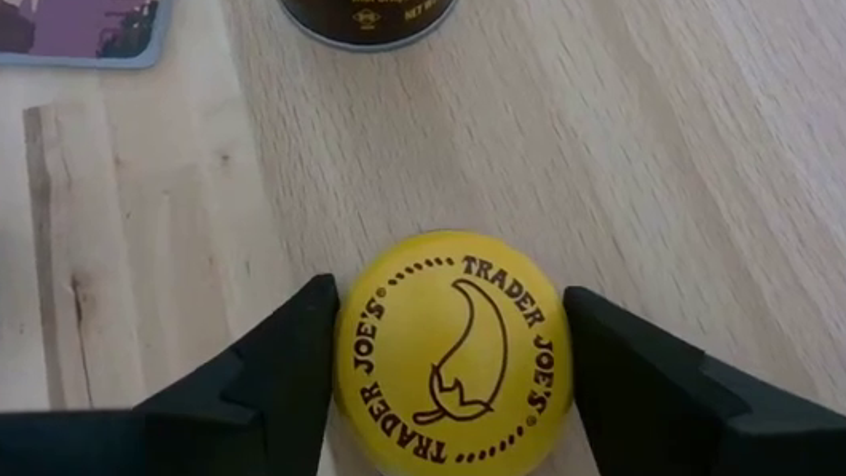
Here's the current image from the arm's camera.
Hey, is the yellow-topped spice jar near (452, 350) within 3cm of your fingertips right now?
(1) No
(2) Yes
(2)
